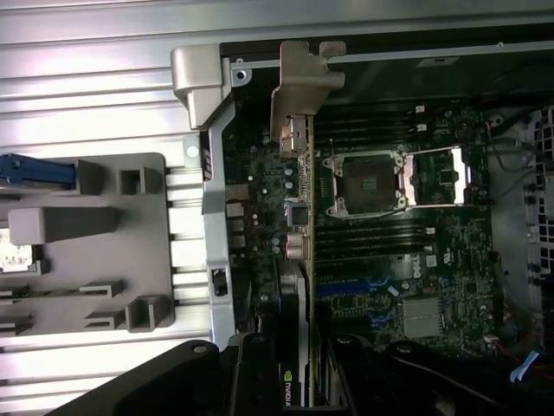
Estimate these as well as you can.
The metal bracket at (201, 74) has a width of 0.04 m.
